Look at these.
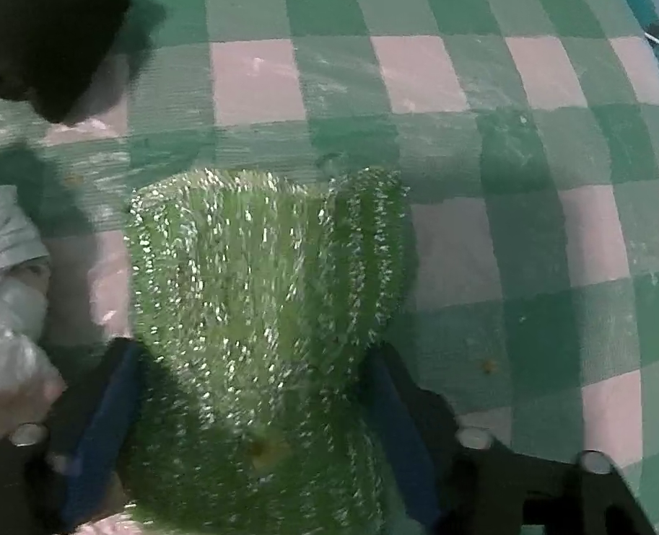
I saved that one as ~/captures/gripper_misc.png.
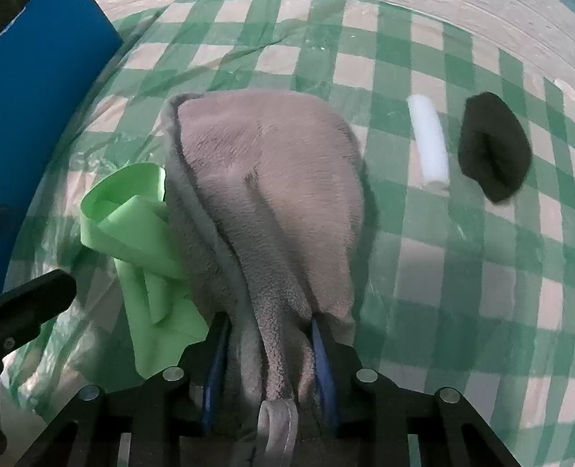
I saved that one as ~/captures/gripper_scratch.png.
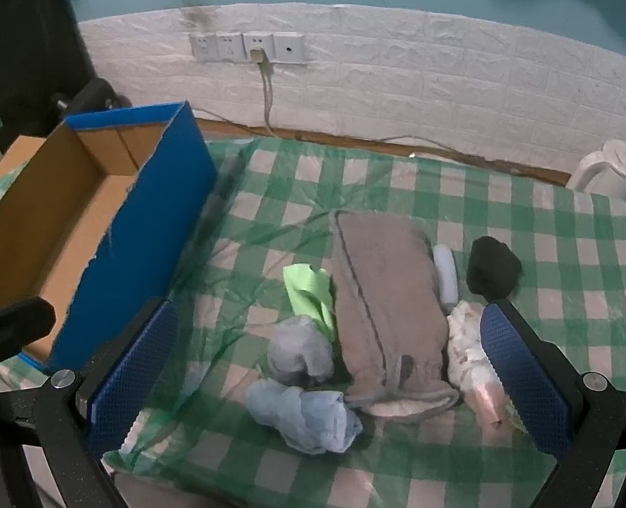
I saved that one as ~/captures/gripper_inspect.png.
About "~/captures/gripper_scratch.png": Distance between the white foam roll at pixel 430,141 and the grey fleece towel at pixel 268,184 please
11.1 cm
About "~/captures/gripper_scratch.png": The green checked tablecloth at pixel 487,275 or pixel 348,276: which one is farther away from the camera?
the green checked tablecloth at pixel 487,275
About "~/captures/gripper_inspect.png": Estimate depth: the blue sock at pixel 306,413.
25.3 cm
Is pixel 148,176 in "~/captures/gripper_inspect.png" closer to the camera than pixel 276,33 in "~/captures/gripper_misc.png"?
no
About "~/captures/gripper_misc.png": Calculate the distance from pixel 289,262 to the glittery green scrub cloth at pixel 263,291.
1.0 cm
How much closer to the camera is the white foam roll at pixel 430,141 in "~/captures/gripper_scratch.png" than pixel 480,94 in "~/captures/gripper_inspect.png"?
57.8 cm
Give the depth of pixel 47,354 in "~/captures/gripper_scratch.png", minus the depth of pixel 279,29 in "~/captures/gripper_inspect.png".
-63.4 cm
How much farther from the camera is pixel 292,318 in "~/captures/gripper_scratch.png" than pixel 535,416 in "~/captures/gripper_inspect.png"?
2.9 cm
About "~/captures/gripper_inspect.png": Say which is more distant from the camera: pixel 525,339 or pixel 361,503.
pixel 361,503
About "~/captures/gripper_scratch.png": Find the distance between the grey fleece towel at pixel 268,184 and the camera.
12.1 cm
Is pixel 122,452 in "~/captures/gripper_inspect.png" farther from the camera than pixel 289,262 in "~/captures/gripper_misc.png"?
yes
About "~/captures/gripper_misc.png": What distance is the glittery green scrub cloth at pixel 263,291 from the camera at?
11.3 cm
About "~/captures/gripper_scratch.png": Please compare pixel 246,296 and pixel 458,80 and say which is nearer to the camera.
pixel 246,296
